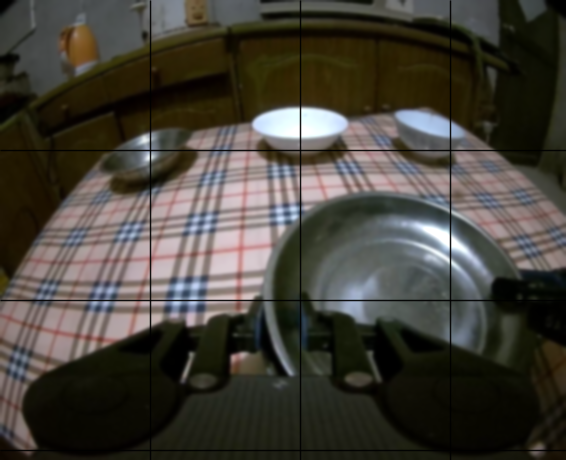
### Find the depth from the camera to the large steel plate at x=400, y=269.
~203 millimeters

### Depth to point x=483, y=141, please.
~673 millimeters

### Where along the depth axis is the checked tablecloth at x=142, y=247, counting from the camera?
~276 millimeters

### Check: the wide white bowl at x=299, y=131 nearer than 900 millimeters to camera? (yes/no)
yes

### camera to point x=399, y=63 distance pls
~559 millimeters

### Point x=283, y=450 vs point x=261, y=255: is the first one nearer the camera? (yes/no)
yes

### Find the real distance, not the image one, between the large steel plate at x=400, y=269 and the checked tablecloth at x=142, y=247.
~270 millimeters

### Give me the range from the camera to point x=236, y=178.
~365 millimeters

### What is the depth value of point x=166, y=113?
~646 millimeters

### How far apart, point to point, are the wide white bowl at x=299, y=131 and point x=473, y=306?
~389 millimeters

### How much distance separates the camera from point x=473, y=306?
~169 millimeters

